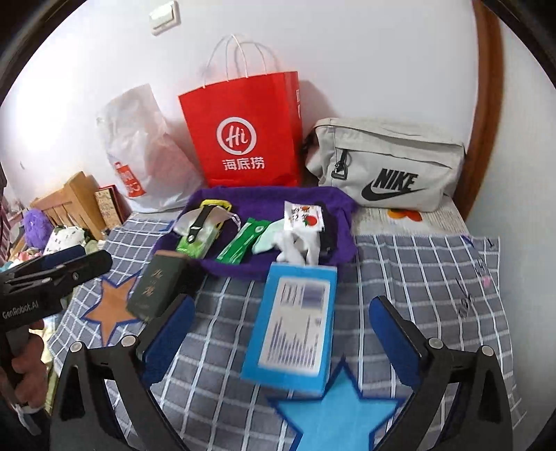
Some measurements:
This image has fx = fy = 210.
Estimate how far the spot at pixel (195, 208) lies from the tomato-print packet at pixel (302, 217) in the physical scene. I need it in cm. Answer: 26.1 centimeters
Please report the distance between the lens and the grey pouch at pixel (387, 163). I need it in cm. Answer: 35.7 centimeters
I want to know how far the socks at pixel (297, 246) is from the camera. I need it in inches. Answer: 11.9 inches
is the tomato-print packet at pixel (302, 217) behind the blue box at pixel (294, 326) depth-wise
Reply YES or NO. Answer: YES
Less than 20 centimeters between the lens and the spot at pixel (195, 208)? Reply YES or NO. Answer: NO
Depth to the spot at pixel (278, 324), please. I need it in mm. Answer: 225 millimeters
